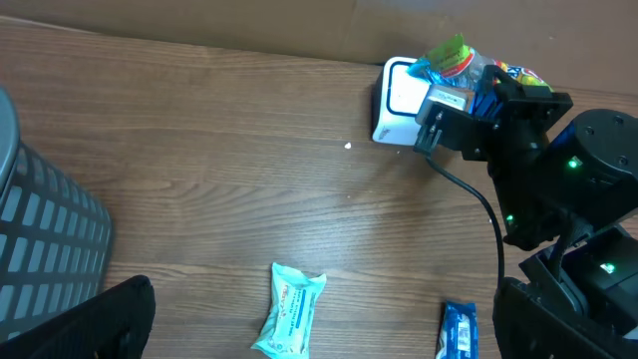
The camera is separated from the point at (331, 39) by fifty-five centimetres.
A straight line from the point at (331, 39) to the point at (597, 70) would be fifty-one centimetres long.
The distance between the lens and the point at (119, 332) is eight centimetres.
When the point at (597, 70) and the point at (17, 256) are compared by distance to the camera, the closer is the point at (17, 256).
The distance from the camera to the point at (135, 179) is forty-nine centimetres.
The point at (16, 56) sits fifty-one centimetres from the camera.
Going straight from the point at (17, 256) to the point at (119, 332) covers twenty-five centimetres.
The range from the camera to the point at (609, 108) is sixty-six centimetres.
